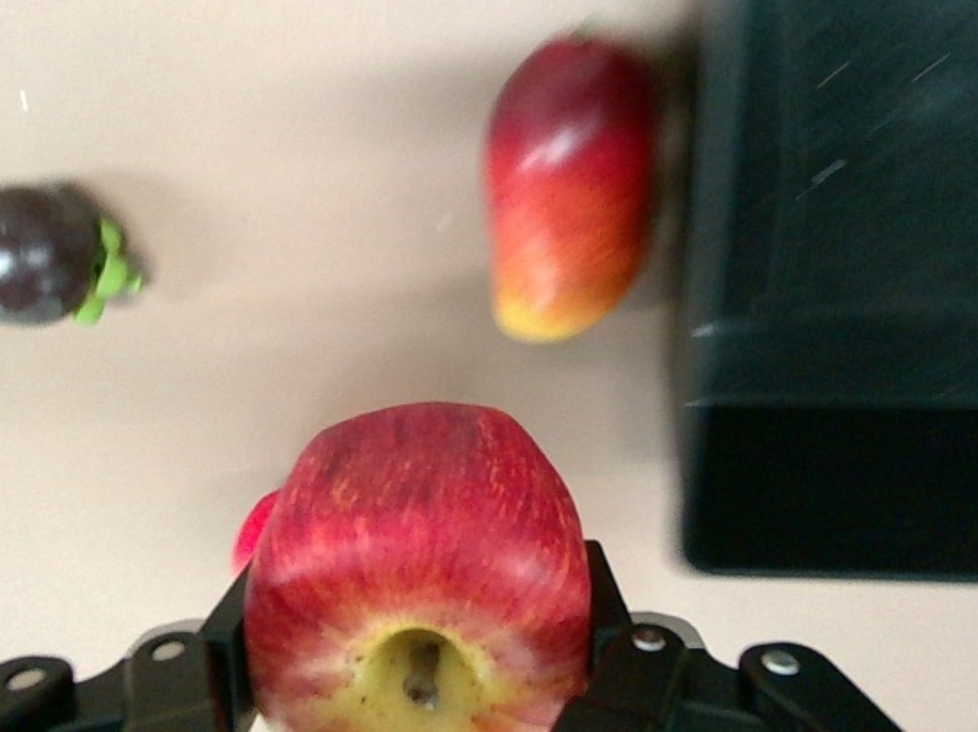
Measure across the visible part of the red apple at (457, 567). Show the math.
Actual span ~ 6.1 cm
Opposite edges: (252, 567), (586, 567)
Span in pixels = 586 - 252 = 334 px
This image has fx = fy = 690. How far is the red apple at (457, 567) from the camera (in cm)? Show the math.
Distance = focal length * actual span / span in pixels = 690 * 6.1 / 334 = 12.6 cm
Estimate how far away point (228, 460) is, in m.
0.386
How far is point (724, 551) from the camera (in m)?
0.230
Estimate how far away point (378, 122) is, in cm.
28.7
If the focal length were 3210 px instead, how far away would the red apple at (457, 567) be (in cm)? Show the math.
Distance = focal length * actual span / span in pixels = 3210 * 6.1 / 334 = 58.6 cm
